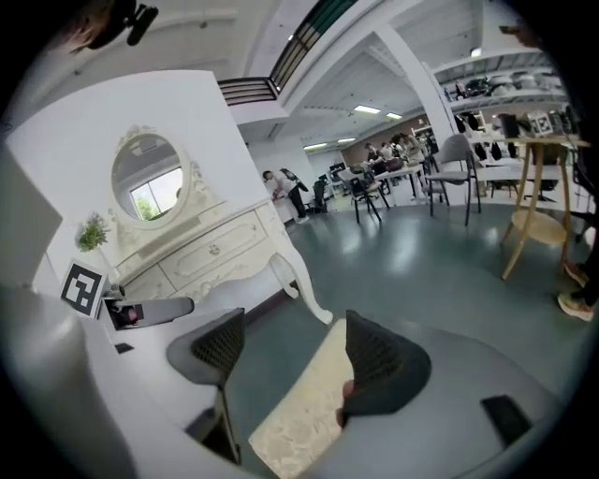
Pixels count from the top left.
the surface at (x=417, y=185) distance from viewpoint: 1.733 m.
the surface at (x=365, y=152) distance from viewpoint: 4.613 m.
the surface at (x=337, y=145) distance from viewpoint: 4.965 m.
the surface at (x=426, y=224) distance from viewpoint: 1.110 m.
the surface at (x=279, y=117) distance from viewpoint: 2.336 m.
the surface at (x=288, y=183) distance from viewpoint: 2.946 m.
